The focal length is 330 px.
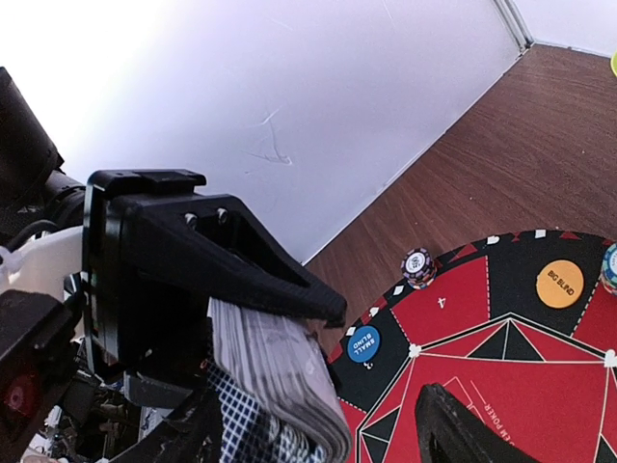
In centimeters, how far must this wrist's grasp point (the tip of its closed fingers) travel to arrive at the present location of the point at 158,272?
6.7

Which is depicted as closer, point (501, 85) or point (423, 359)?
point (423, 359)

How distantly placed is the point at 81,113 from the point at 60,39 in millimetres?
137

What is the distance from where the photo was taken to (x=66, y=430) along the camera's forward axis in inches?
75.52

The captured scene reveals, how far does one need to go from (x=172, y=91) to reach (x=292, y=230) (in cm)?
33.8

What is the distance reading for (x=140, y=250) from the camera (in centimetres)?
9.9

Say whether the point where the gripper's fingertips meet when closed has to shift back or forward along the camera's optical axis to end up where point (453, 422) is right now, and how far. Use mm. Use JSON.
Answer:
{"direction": "back", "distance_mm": 26}

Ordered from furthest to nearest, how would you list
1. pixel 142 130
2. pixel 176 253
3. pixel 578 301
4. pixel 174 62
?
1. pixel 142 130
2. pixel 174 62
3. pixel 578 301
4. pixel 176 253

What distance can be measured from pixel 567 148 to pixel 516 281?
0.609ft

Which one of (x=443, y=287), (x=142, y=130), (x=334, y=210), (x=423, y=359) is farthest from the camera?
(x=334, y=210)

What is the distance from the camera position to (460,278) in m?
0.341

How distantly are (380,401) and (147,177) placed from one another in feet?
1.073

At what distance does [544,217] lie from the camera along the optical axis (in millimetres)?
298

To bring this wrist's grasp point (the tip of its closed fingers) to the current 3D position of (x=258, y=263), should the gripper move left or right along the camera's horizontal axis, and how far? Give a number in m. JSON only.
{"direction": "left", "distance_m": 0.025}

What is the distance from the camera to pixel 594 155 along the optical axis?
0.902ft

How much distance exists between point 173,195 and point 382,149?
49.9 cm

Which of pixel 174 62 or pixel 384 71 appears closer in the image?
pixel 174 62

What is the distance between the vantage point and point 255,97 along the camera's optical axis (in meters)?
0.491

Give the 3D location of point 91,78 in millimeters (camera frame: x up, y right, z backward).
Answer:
(244, -362, -410)

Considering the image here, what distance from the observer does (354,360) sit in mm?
382

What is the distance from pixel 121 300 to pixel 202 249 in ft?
0.139

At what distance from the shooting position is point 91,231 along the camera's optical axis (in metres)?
0.107

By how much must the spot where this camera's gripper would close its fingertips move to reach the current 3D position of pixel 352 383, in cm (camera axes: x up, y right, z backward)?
(-13.2, 4.6, -27.3)

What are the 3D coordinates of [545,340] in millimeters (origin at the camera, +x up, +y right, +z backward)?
(-101, 209, -232)

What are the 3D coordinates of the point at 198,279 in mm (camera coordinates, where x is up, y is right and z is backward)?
(-16, -37, -100)

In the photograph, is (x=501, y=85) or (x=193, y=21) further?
(x=501, y=85)

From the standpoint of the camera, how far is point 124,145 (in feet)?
1.596
